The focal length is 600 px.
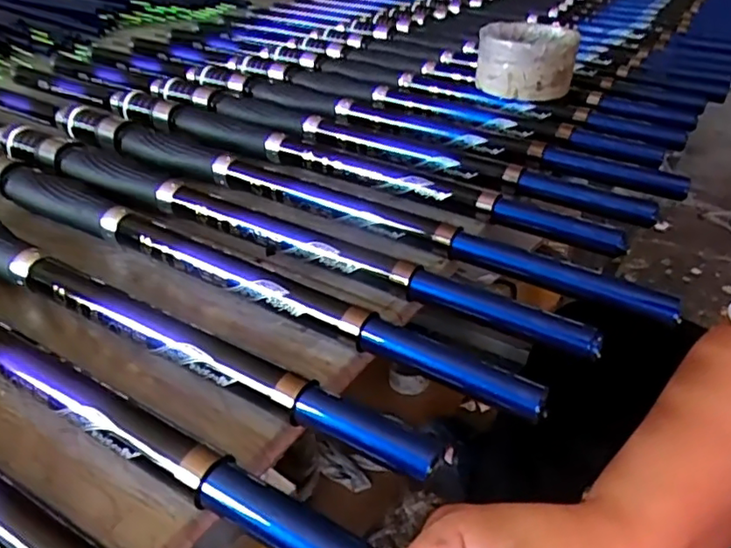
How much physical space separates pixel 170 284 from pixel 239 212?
60 mm

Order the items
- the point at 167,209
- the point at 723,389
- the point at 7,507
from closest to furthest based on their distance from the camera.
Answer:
the point at 7,507, the point at 723,389, the point at 167,209

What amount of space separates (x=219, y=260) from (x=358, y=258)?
73 mm

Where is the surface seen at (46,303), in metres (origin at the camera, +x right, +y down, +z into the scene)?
(-0.160, 0.015, 0.300)

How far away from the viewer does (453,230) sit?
329mm

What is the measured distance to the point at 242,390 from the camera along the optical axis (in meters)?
0.243

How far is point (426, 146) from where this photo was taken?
0.457 m

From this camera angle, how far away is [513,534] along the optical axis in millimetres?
226

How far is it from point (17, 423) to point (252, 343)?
0.100m

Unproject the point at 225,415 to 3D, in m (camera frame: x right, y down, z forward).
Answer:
(-0.057, 0.058, 0.242)

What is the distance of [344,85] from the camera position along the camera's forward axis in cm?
53.9

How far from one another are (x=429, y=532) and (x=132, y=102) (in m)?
0.432

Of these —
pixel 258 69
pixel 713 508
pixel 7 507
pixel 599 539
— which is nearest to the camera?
pixel 7 507

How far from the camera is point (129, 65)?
61.6cm

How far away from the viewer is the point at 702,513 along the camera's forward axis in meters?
0.261

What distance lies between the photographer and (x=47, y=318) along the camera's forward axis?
297 mm

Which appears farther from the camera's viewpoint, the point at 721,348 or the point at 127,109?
the point at 127,109

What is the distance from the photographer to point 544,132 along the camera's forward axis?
18.31 inches

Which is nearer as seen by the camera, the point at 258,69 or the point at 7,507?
the point at 7,507

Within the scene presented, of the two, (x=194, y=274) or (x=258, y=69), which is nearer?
(x=194, y=274)

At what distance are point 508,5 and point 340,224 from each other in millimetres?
715

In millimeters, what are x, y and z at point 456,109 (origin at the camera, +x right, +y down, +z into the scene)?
(78, -142, 516)

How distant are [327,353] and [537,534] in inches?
4.53
